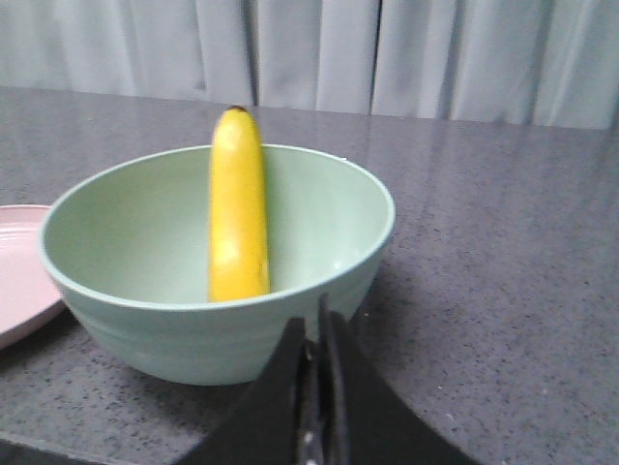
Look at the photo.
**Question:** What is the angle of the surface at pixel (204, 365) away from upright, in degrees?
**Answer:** 19

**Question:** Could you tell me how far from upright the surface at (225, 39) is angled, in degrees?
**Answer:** 3

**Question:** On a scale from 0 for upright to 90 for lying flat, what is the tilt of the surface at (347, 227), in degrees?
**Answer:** 20

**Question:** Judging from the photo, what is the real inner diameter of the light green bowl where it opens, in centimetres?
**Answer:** 19.0

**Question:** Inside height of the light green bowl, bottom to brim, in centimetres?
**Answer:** 8.4

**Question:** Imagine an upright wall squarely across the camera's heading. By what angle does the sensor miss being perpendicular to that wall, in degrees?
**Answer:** 60

